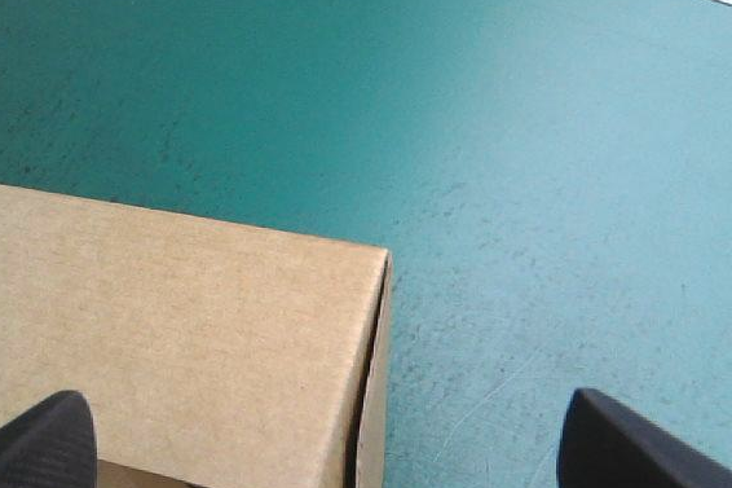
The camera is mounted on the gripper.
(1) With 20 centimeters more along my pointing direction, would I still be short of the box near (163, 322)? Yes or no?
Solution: No
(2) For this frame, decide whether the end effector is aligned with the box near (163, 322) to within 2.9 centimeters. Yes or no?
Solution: No
